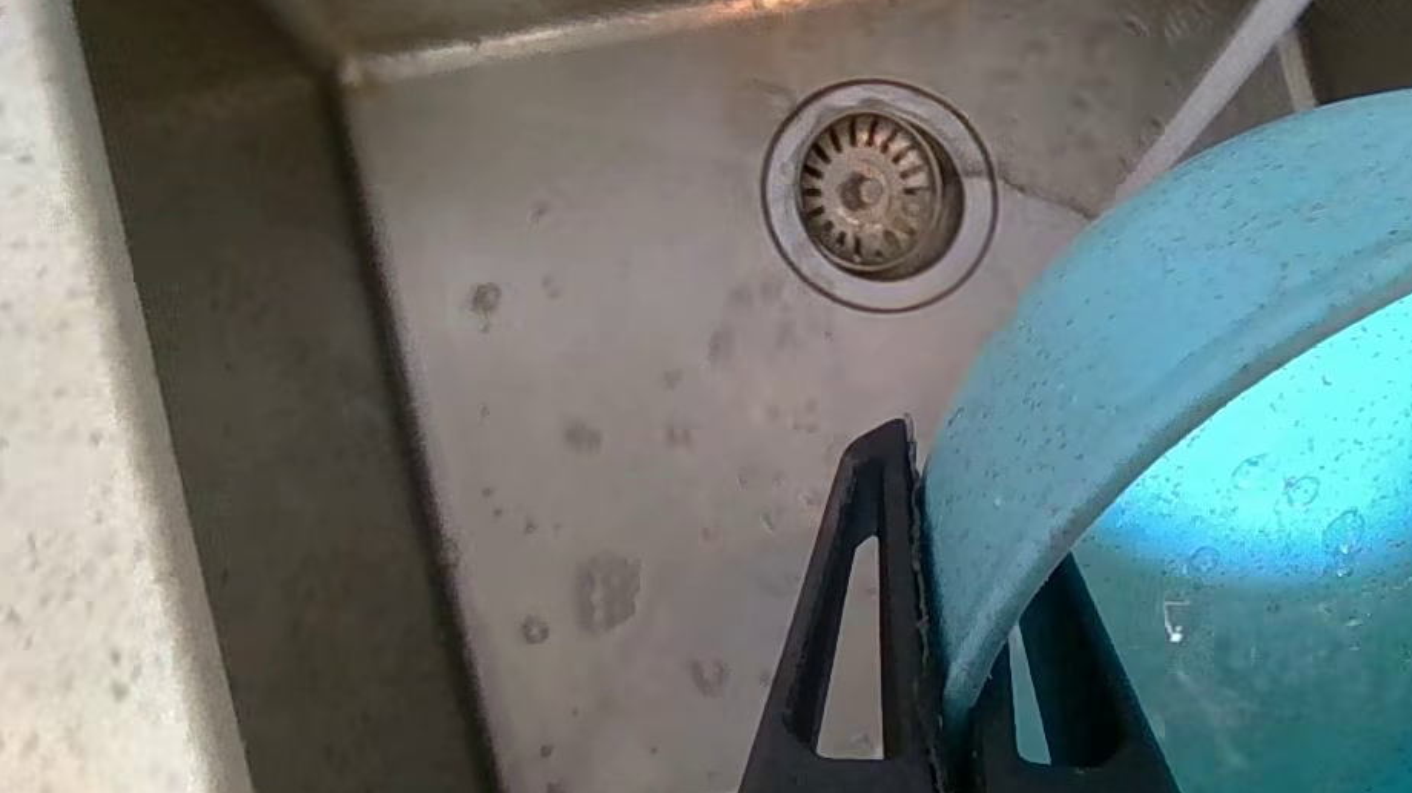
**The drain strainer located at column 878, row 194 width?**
11.7 centimetres

